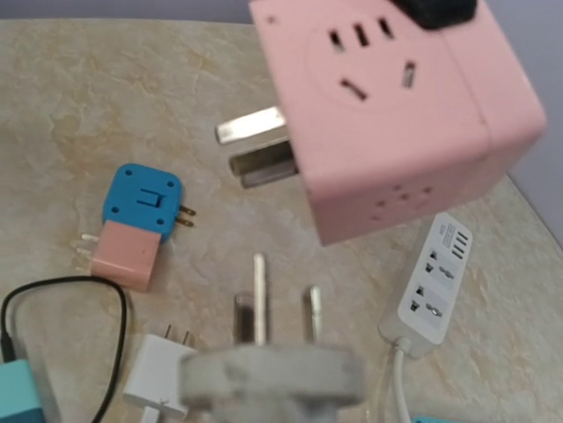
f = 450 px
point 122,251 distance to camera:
30.8 cm.
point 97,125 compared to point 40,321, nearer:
Point 40,321.
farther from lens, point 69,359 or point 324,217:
Point 69,359.
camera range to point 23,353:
26.4 cm.
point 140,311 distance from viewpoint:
31.2 cm.
